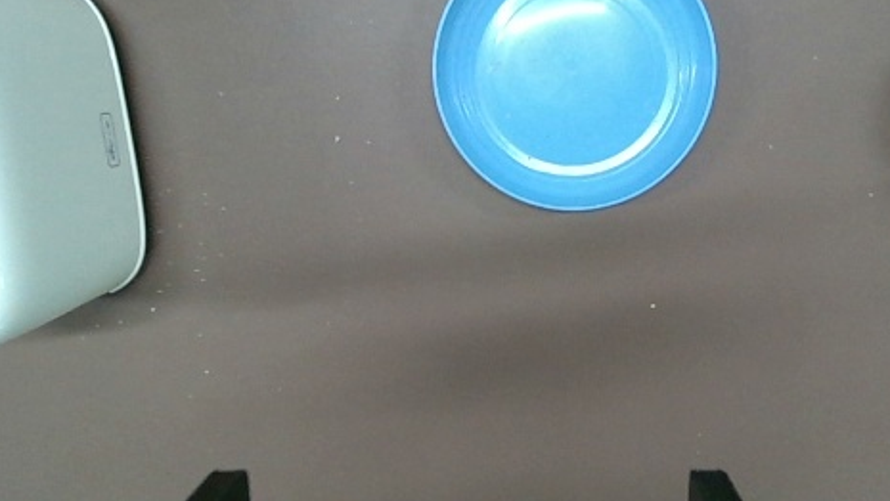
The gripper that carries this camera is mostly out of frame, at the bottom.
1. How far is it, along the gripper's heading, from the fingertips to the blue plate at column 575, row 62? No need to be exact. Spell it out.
Thirty-eight centimetres
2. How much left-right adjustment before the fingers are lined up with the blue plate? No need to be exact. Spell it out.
Right by five centimetres
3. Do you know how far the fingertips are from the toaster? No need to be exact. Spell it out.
Thirty-seven centimetres
